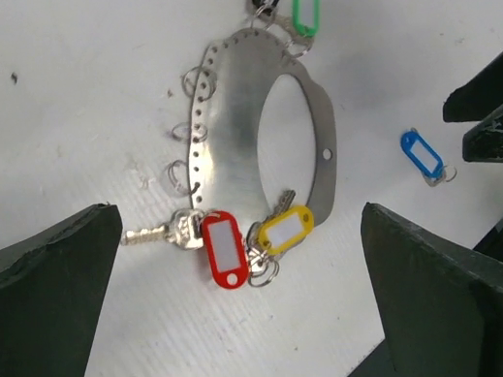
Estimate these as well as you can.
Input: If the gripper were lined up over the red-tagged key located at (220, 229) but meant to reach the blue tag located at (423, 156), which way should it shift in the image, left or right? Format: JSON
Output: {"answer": "right"}
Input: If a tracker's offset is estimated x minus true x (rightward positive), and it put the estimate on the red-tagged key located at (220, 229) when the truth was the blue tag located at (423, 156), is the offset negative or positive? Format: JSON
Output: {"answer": "negative"}
